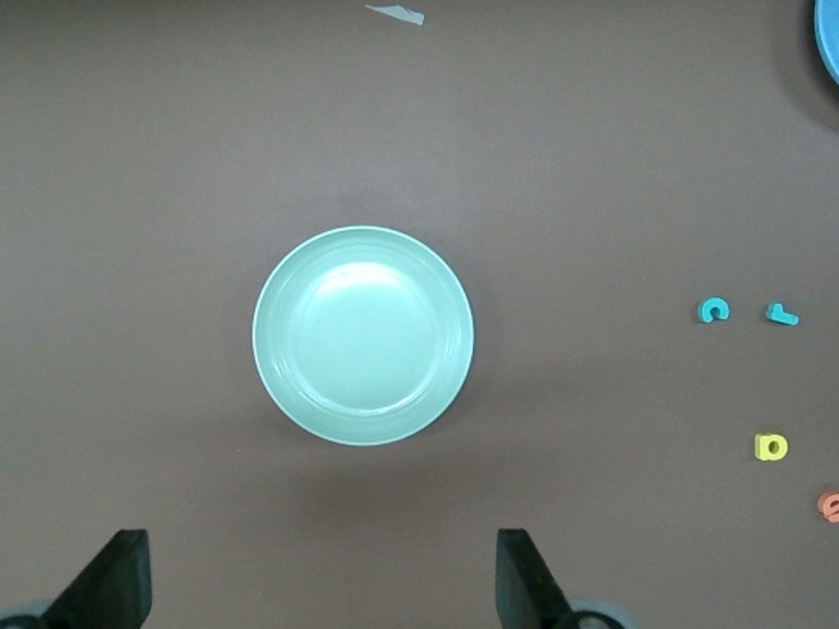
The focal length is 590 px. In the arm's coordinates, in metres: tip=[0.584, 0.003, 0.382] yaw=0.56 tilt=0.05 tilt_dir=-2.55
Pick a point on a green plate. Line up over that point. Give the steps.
Green plate: at (362, 324)
Going straight down, the gripper lands at: (371, 349)
Error right in the image: about -0.008 m
Error up in the image: about 0.024 m
Image right, in the arm's axes = (cos(yaw), sin(yaw)) = (cos(0.56), sin(0.56)) = (0.847, 0.531)
Image up, in the arm's axes = (-sin(yaw), cos(yaw)) = (-0.531, 0.847)
Move = error right * image right + error up * image up = -0.008 * (0.847, 0.531) + 0.024 * (-0.531, 0.847) = (-0.020, 0.016) m
Goal = tip + move = (0.584, 0.003) + (-0.020, 0.016) = (0.564, 0.019) m
Length of the move = sqrt((-0.020)^2 + 0.016^2) = 0.026 m
Lined up before the move (within 0.02 m)? 0.026 >= 0.02, so no
